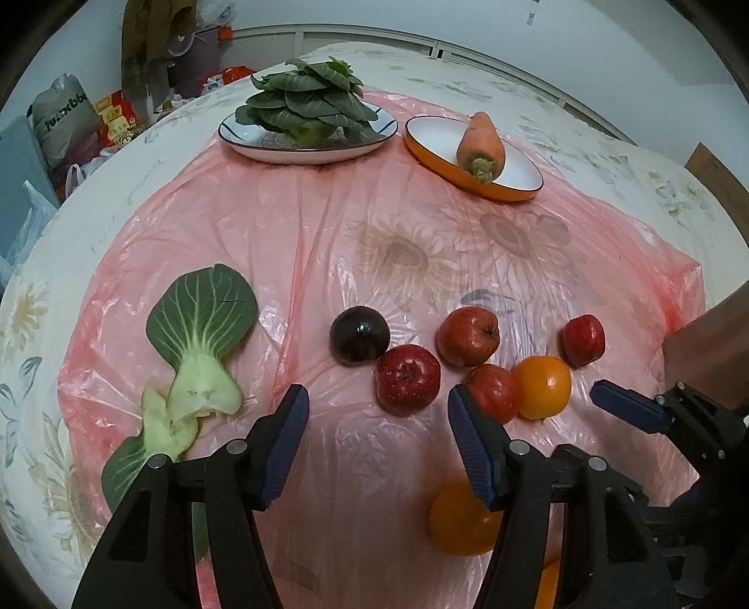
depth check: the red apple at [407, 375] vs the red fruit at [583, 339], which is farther The red fruit
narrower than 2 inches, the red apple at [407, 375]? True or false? True
